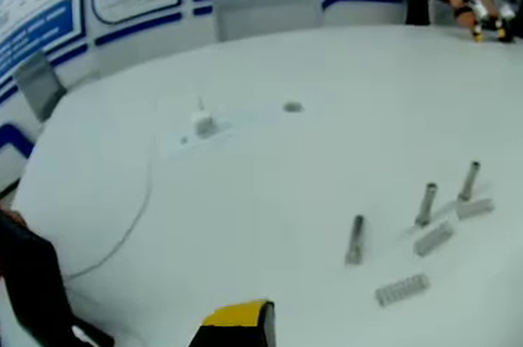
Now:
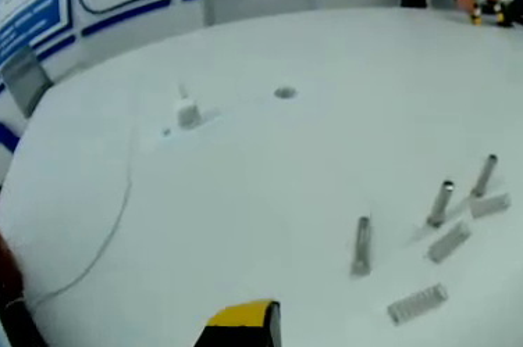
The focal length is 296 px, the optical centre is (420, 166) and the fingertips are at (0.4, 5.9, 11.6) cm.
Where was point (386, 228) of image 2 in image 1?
[379, 226]
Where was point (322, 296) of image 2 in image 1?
[319, 282]
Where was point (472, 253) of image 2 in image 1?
[455, 249]
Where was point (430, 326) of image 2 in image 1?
[414, 312]
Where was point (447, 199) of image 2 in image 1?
[431, 200]
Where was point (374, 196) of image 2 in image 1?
[370, 198]
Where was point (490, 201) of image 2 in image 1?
[475, 205]
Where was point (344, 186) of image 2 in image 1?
[343, 190]
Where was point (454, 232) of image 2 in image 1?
[438, 230]
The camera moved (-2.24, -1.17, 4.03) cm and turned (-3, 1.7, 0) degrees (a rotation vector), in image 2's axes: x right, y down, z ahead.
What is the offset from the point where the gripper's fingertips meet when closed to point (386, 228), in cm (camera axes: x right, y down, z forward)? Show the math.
Match in image 1: (379, 226)
Lens distortion: small
Without the rotation = (379, 226) rotated by (3, -1.7, 0) degrees = (370, 210)
Disparity in y = 210 − 228 = -18 px
Pixels from centre = 210 − 166 = 44 px
Depth = (focal length × move down − pixels from centre × move ahead) ÷ disparity = (296 × (-1.17) − 44 × 4.03) ÷ (-18) = (-346.32 − 177.32) ÷ (-18) = -523.64 ÷ (-18) = 29.1 cm
Right of the camera ≈ -3.4 cm
Down from the camera ≈ 6.3 cm
Offset = (right, down, depth) − fingertips = (-3.4, 6.3, 29.1) − (0.4, 5.9, 11.6) = (-3.8, 0.4, 17.5) cm
Between the fingers? no
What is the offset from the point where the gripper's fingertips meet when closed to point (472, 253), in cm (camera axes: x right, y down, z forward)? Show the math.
Match in image 1: (455, 249)
Lens distortion: small
Without the rotation = (455, 249) rotated by (3, -1.7, 0) degrees = (446, 232)
Disparity in x = 446 − 472 = -26 px
Pixels from centre = 446 − 420 = 26 px
Depth = (focal length × move right − pixels from centre × move ahead) ÷ disparity = (296 × (-2.24) − 26 × 4.03) ÷ (-26) = (-663.04 − 104.78) ÷ (-26) = -767.82 ÷ (-26) = 29.5 cm
Right of the camera ≈ 5.4 cm
Down from the camera ≈ 9.1 cm
Offset = (right, down, depth) − fingertips = (5.4, 9.1, 29.5) − (0.4, 5.9, 11.6) = (5.0, 3.2, 17.9) cm
Between the fingers? no
